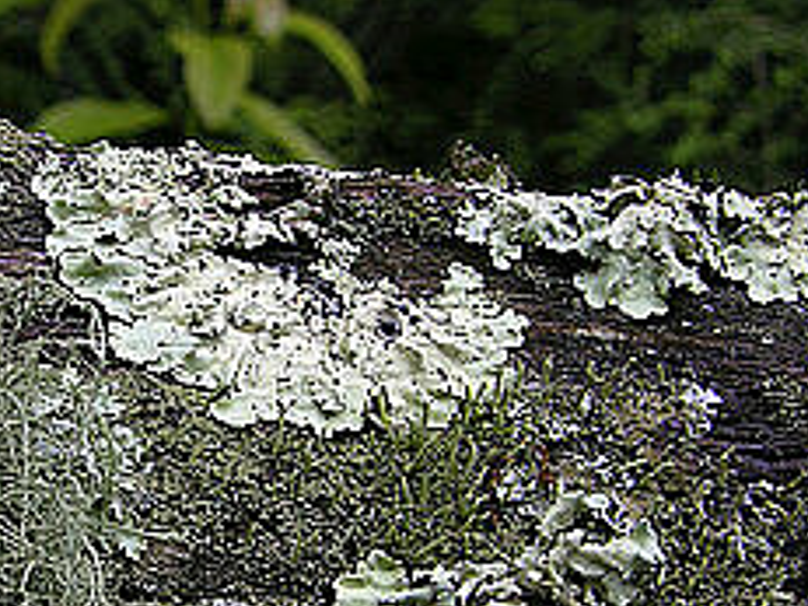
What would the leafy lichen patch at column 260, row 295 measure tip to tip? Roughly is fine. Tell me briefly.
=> About 99 millimeters.
